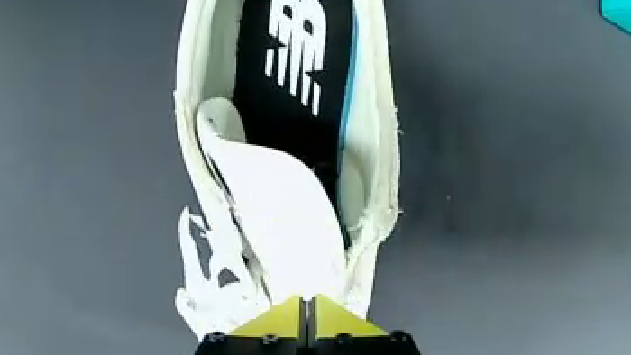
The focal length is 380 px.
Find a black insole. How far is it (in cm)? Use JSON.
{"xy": [294, 38], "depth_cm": 16.5}
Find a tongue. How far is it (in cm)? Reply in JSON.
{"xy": [282, 208], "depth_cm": 12.3}
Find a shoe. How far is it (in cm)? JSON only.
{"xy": [282, 100], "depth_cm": 17.3}
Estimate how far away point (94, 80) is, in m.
0.203
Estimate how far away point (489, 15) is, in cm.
20.9
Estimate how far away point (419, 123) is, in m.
0.219
